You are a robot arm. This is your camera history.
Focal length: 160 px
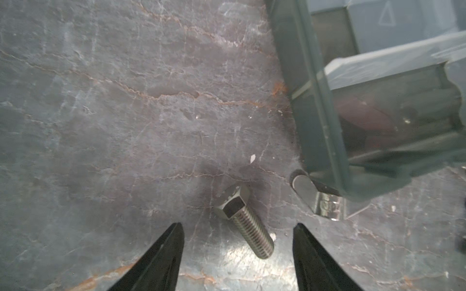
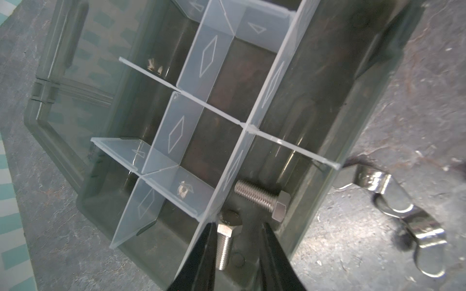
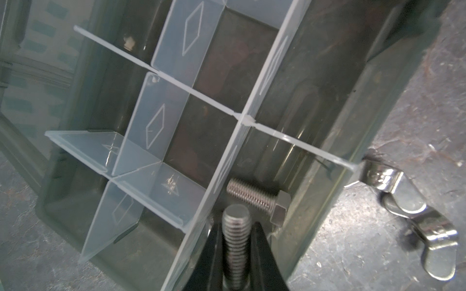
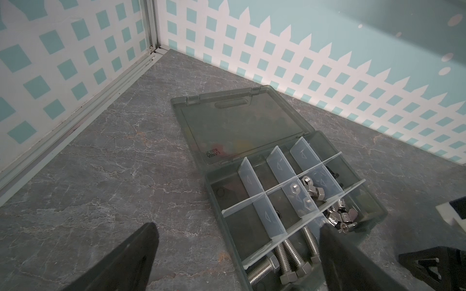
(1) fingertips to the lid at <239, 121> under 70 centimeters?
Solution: Yes.
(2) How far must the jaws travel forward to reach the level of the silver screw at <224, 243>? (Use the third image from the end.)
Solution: It's 3.4 centimeters.
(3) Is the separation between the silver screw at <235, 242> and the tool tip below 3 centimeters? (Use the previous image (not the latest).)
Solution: Yes.
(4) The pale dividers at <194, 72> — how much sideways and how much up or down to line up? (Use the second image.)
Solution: Slide 3.3 centimeters left and 7.4 centimeters up.
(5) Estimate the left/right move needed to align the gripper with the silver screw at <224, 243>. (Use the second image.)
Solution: Something like 1.0 centimeters left.
